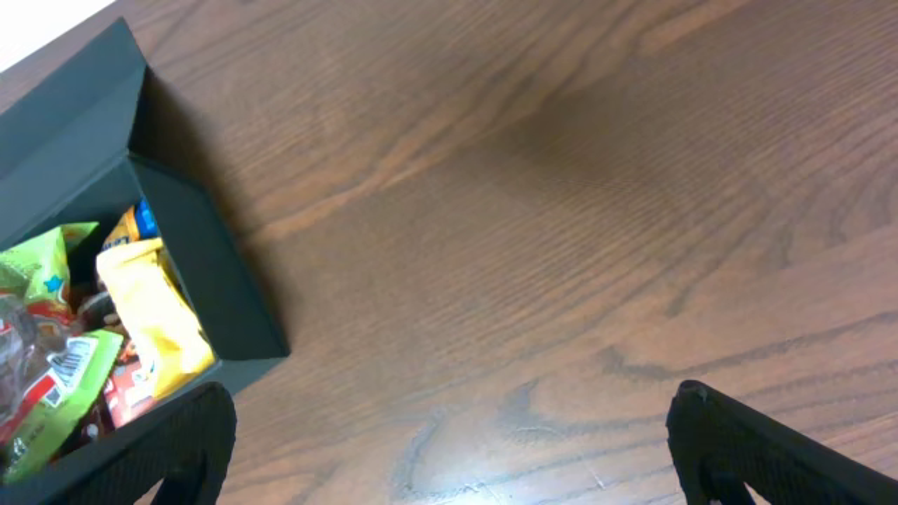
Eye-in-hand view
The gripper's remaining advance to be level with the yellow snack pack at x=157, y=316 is 189 millimeters.
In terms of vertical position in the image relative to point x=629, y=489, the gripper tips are further up.
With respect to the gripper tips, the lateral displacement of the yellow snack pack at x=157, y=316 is 197 millimeters left.
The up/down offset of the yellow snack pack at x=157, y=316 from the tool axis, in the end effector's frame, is 98 millimeters down.
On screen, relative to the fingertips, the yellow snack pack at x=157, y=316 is higher.
